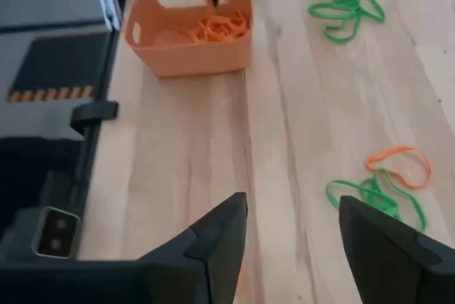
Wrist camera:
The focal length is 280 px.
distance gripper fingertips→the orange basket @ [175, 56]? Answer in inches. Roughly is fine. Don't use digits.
Eleven inches
